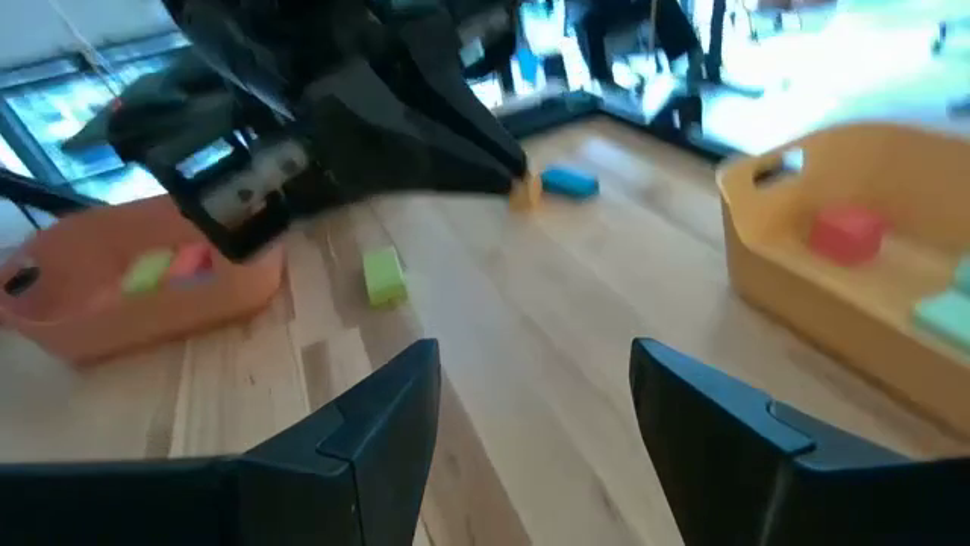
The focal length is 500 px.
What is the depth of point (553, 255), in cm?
40.8
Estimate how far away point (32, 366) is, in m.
0.407
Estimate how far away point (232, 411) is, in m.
0.326
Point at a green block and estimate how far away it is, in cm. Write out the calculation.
Pixel: (382, 264)
Endpoints: (366, 280), (403, 271)
Apparent size = √((403 − 366)² + (280 − 271)²) = 38 px
Physical size ≈ 3.1 cm
Depth = focal length × physical size ÷ apparent size = 500 × 3.1 ÷ 38 = 40.8 cm
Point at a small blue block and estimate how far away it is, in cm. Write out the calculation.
Pixel: (567, 182)
Endpoints: (541, 176), (597, 189)
Apparent size = √((597 − 541)² + (189 − 176)²) = 57 px
Physical size ≈ 5.8 cm
Depth = focal length × physical size ÷ apparent size = 500 × 5.8 ÷ 57 = 50.9 cm
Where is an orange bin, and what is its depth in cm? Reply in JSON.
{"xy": [79, 266], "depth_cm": 42.7}
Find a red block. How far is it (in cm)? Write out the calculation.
Pixel: (851, 226)
Endpoints: (838, 262), (856, 207)
Apparent size = √((856 − 838)² + (262 − 207)²) = 58 px
Physical size ≈ 4.1 cm
Depth = focal length × physical size ÷ apparent size = 500 × 4.1 ÷ 58 = 35.3 cm
